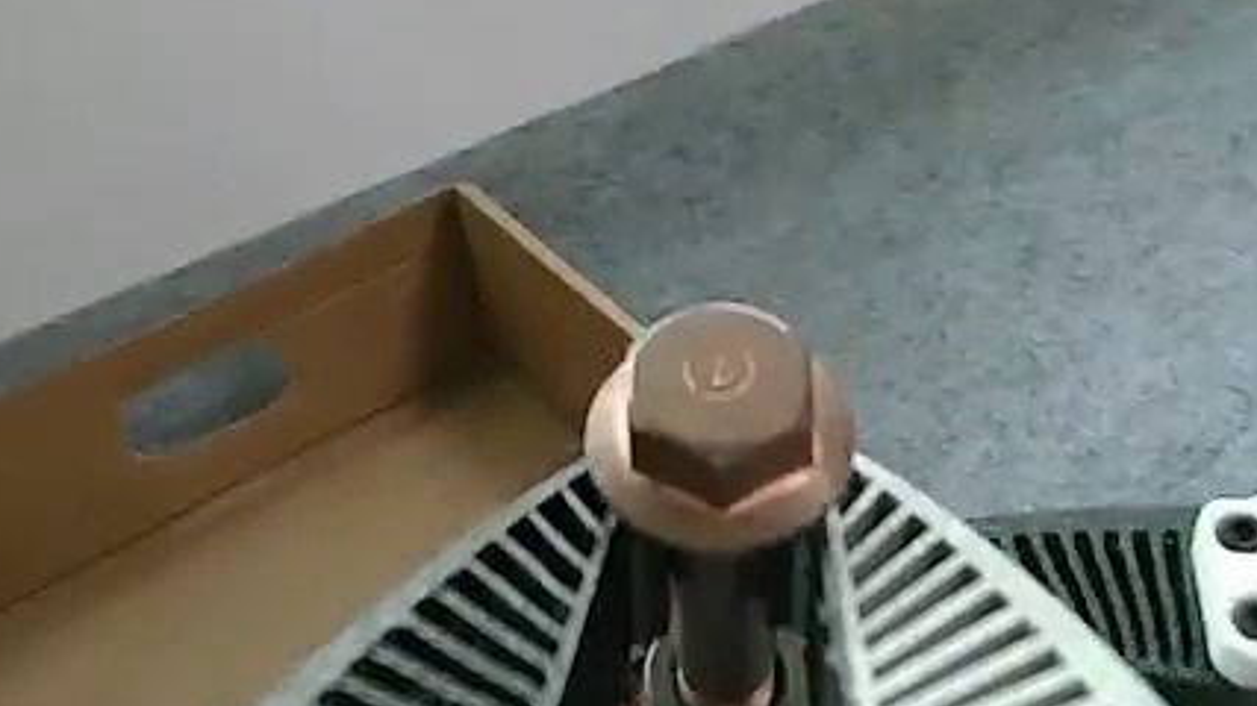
1. Could you tell me the width of the bolt seen at (725, 378)?
0.014 m.
2. How far into the scene is the box, counting from the camera?
0.350 m.
